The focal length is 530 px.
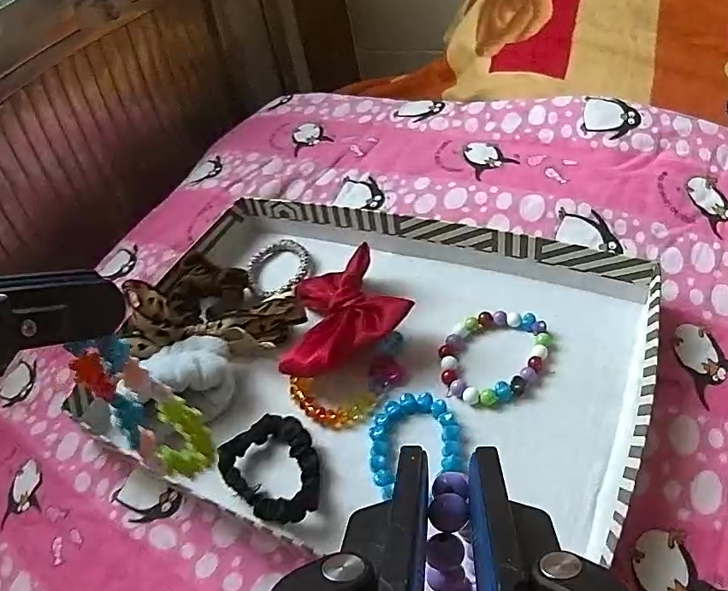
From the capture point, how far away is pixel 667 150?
36.8 centimetres

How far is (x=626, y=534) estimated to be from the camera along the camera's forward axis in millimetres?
215

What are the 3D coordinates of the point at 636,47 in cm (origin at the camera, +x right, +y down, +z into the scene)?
(25.2, -24.6, 41.9)

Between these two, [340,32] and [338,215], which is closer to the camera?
[338,215]

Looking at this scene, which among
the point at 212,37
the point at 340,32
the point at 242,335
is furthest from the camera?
the point at 340,32

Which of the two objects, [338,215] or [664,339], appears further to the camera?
[338,215]

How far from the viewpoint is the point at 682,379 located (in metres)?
0.267

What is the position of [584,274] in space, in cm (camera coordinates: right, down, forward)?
(14.1, -1.5, 31.9)

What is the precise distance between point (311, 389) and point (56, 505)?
0.197m

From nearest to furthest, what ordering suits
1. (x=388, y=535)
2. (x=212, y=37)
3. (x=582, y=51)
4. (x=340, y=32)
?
(x=388, y=535), (x=582, y=51), (x=212, y=37), (x=340, y=32)

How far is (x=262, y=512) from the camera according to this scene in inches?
9.83

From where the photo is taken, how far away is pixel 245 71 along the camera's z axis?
72.8 centimetres

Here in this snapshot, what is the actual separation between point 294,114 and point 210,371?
359 mm

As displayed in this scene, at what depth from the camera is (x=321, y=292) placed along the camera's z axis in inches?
13.82

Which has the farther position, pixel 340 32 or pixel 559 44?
pixel 340 32

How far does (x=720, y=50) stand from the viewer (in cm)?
38.4

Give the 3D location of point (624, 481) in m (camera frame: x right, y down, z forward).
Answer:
(0.117, 0.085, 0.209)

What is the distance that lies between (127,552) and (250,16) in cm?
70.4

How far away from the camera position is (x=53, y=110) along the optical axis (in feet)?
1.634

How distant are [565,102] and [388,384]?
301 millimetres

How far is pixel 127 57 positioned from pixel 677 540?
706mm

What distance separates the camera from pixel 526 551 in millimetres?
73

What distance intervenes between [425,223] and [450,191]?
0.234 ft
